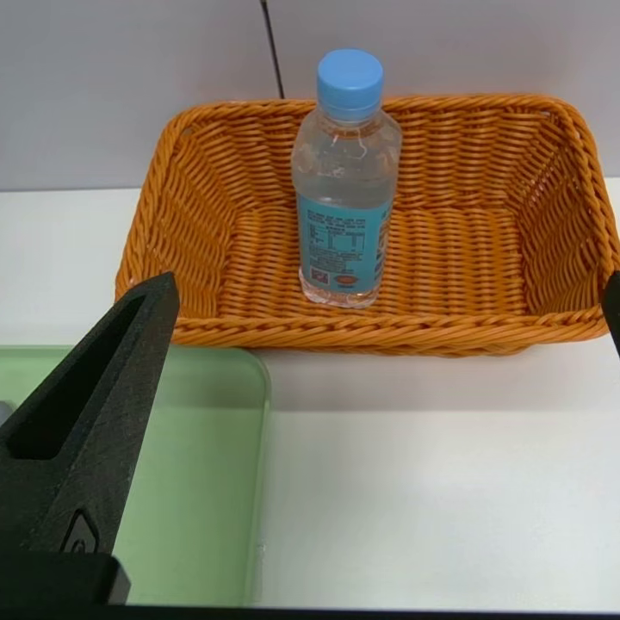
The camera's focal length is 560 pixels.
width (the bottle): 56 mm
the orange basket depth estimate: 419 mm
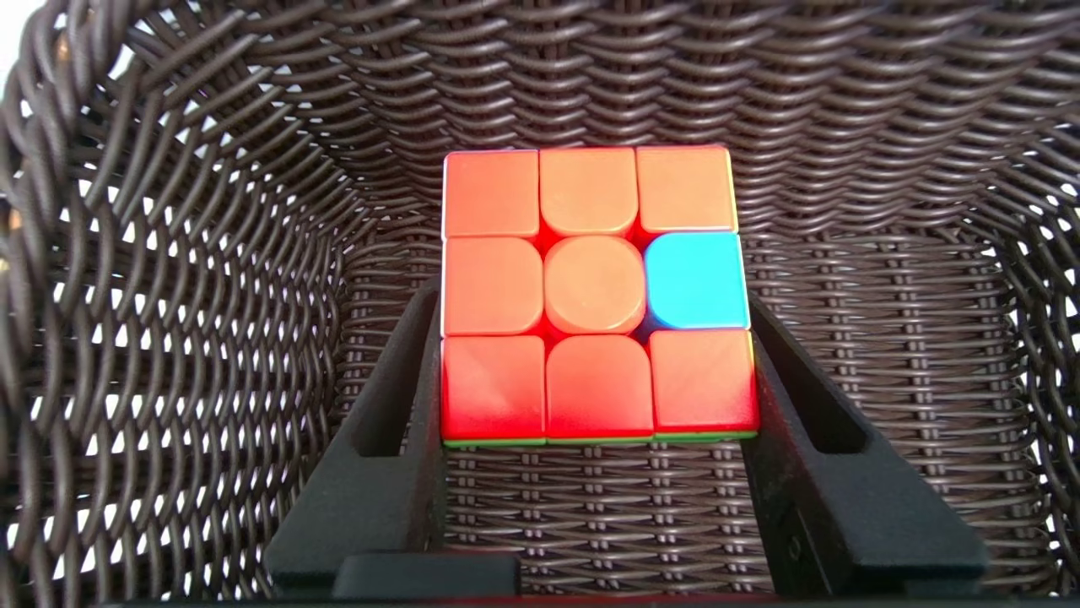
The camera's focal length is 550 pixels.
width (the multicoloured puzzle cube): 59 mm
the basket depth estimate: 146 mm
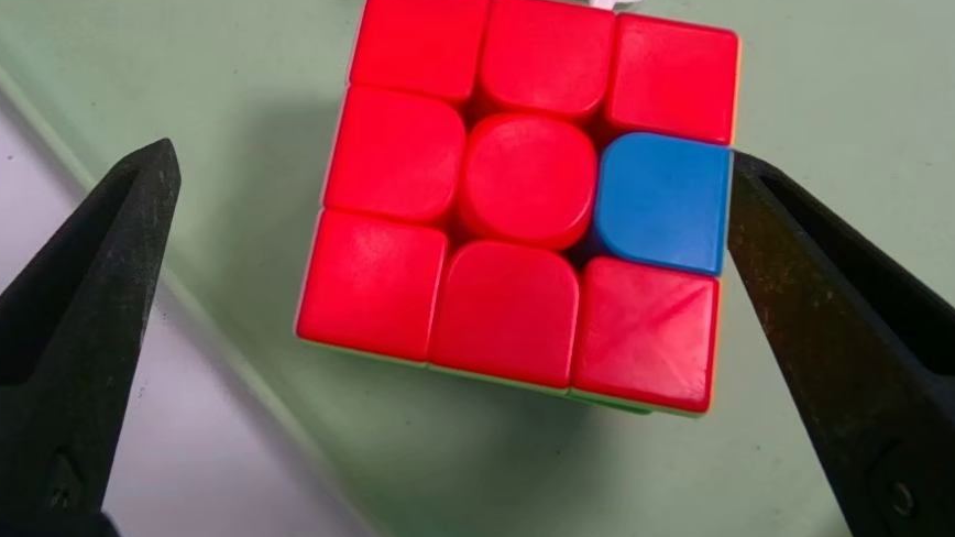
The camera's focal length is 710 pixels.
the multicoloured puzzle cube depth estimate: 95 mm
